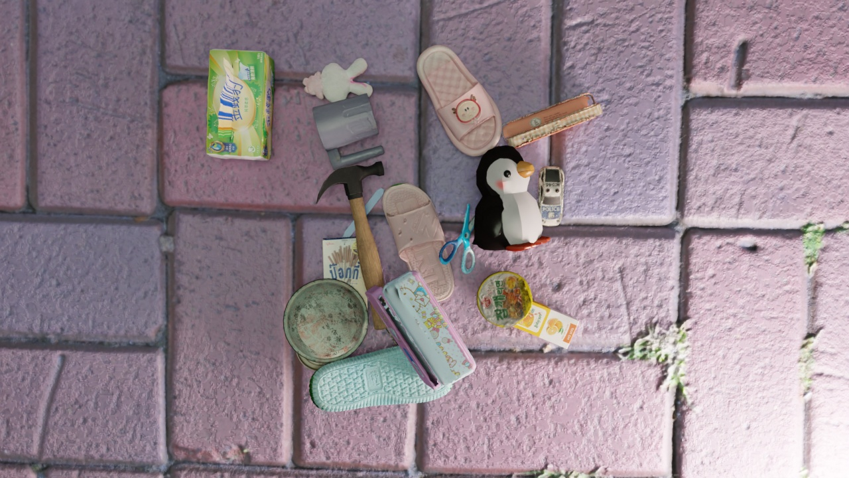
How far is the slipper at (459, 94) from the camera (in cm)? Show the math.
Edge pixels: (430, 47), (488, 150)
True span parallel to the image plane ≈ 21.9 cm
Span in the image = √((488 − 430)² + (150 − 47)²) = 118 px
Focal length ≈ 610 px
Distance = focal length × true span ÷ span in the image = 610 × 21.9 ÷ 118 = 113.2 cm
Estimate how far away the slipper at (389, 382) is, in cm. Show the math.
Edge pixels: (311, 400), (453, 385)
True span parallel to the image plane ≈ 27.0 cm
Span in the image = √((453 − 311)² + (400 − 385)²) = 143 px
Distance = focal length × true span ÷ span in the image = 610 × 27.0 ÷ 143 = 115.2 cm
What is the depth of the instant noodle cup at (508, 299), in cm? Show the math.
Edge pixels: (476, 299), (532, 299)
True span parallel to the image plane ≈ 10.4 cm
Span in the image = 532 − 476 = 56 px
Distance = focal length × true span ÷ span in the image = 610 × 10.4 ÷ 56 = 113.3 cm
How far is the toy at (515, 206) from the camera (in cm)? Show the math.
Edge pixels: (512, 146), (513, 251)
True span parallel to the image plane ≈ 19.0 cm
Span in the image = √((513 − 512)² + (251 − 146)²) = 105 px
Distance = focal length × true span ÷ span in the image = 610 × 19.0 ÷ 105 = 110.4 cm
